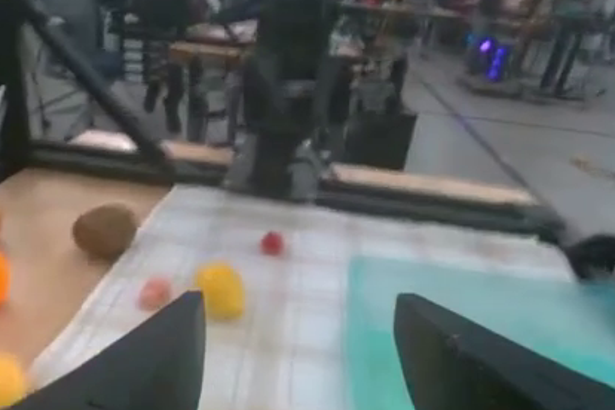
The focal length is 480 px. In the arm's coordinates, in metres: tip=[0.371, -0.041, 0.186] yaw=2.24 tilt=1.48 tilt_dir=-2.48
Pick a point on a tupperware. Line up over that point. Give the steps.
Tupperware: pixel (563, 329)
Where the gripper would land: below the picture
Error right in the picture ≈ 0.283 m
Error up in the picture ≈ 0.253 m
Picture right, in the arm's axes = (cos(yaw), sin(yaw)) = (cos(2.24), sin(2.24)) = (-0.620, 0.784)
Picture up, in the arm's axes = (-sin(yaw), cos(yaw)) = (-0.784, -0.620)
Move = error right × picture right + error up × picture up = 0.283 × (-0.620, 0.784) + 0.253 × (-0.784, -0.620) = (-0.374, 0.065) m
Goal = tip + move = (0.371, -0.041) + (-0.374, 0.065) = (-0.003, 0.024) m
Length of the move = √((-0.374)² + 0.065²) = 0.380 m
Already lined up (within 0.02 m)? 0.380 ≥ 0.02, so no
